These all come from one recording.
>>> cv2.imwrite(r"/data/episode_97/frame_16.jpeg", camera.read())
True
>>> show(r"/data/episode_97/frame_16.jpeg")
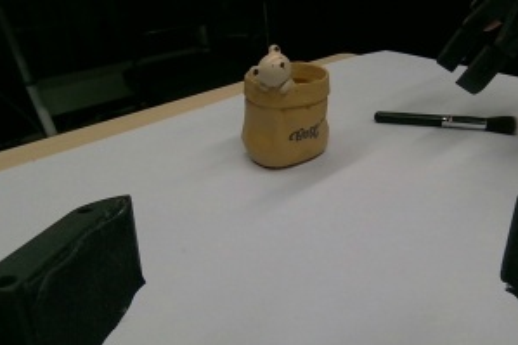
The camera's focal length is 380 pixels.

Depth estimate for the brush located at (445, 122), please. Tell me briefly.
41.8 centimeters from the camera.

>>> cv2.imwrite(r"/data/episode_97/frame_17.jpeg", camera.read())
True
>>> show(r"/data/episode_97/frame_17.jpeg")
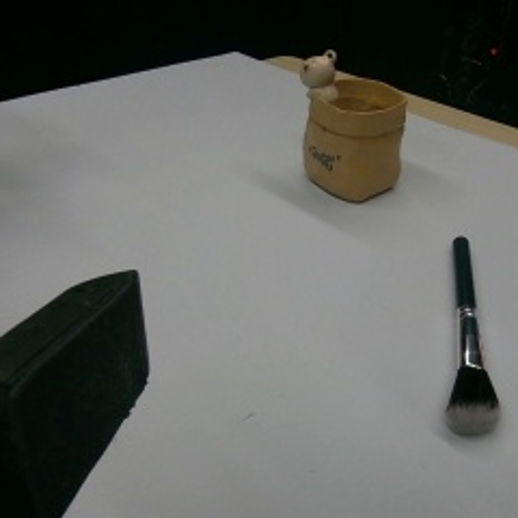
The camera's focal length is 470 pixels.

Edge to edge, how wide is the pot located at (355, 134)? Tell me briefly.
Close to 7.7 centimeters.

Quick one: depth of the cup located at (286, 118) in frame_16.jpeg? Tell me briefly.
About 32.8 centimeters.

